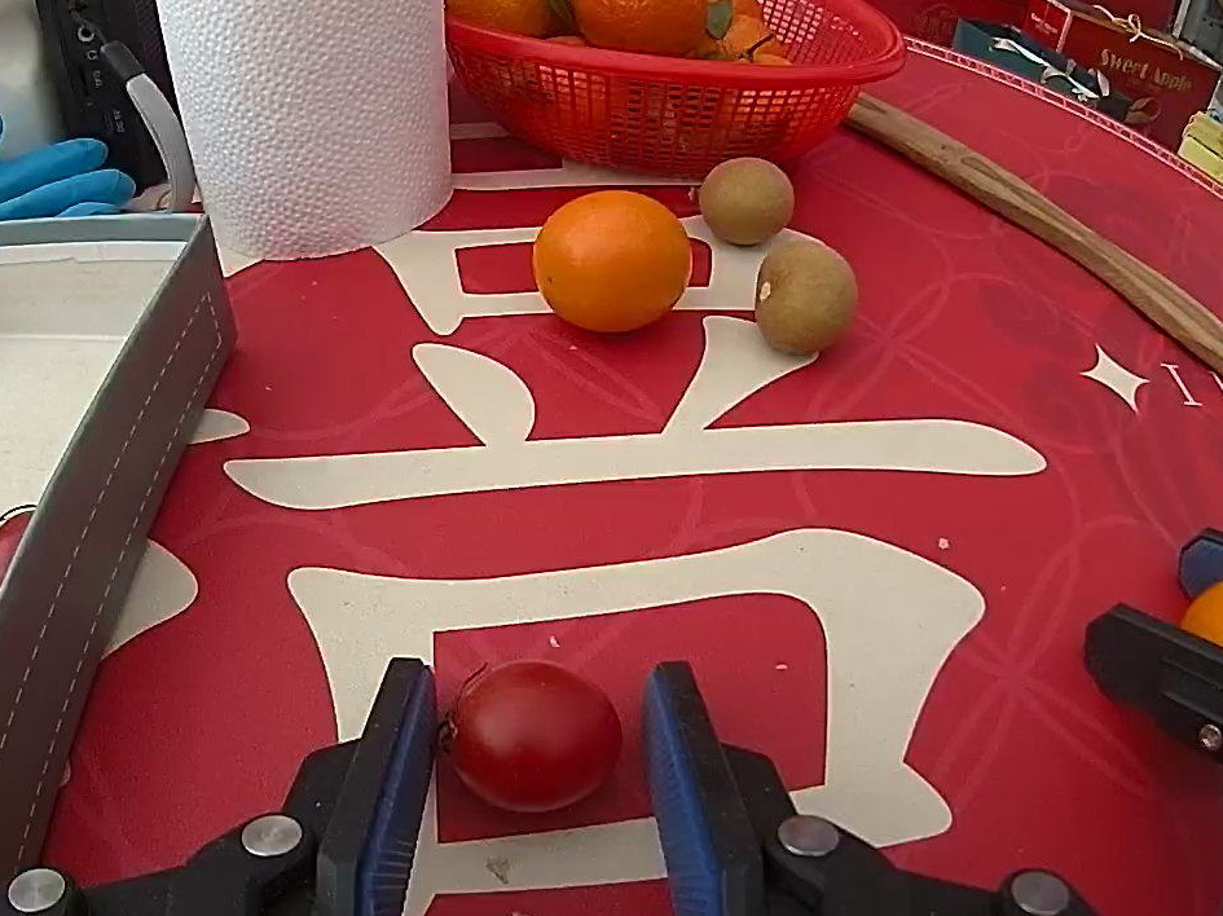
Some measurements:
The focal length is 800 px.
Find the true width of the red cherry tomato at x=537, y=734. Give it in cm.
approx. 2.6 centimeters

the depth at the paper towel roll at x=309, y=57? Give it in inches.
approx. 6.5 inches

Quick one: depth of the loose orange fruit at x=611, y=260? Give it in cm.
approx. 16.5 centimeters

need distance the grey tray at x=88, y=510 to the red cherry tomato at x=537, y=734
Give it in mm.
approx. 84 millimeters

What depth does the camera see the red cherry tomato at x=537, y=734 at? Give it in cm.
approx. 10.6 centimeters

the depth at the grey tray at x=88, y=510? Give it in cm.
approx. 12.1 centimeters

